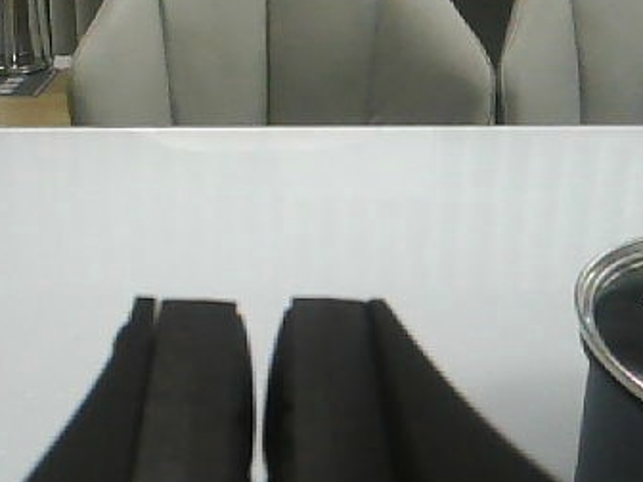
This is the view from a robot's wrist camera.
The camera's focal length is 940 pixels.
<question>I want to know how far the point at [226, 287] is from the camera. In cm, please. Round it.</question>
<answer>Depth: 60 centimeters.</answer>
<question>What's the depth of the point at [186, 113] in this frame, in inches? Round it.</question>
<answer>Depth: 44 inches.</answer>
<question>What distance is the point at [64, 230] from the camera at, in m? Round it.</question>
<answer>0.67 meters or so.</answer>
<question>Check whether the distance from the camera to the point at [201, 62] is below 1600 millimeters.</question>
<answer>yep</answer>
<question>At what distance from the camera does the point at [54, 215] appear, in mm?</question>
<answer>Roughly 698 millimeters.</answer>
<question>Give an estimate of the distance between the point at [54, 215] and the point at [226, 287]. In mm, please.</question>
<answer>It's about 180 millimeters.</answer>
